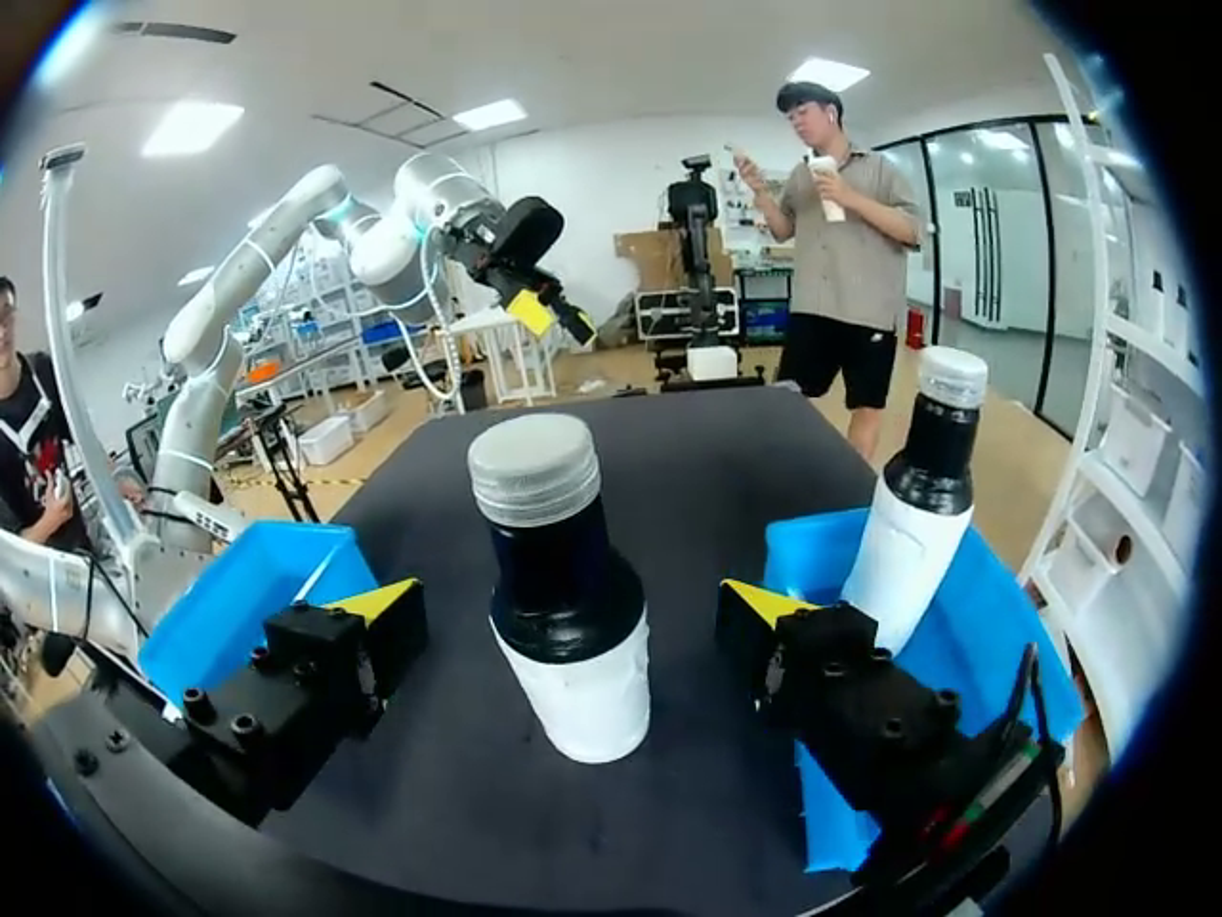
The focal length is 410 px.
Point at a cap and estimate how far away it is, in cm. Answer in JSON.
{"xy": [531, 467], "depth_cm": 11.0}
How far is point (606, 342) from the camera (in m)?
4.105
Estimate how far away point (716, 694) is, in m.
0.215
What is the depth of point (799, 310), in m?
0.996
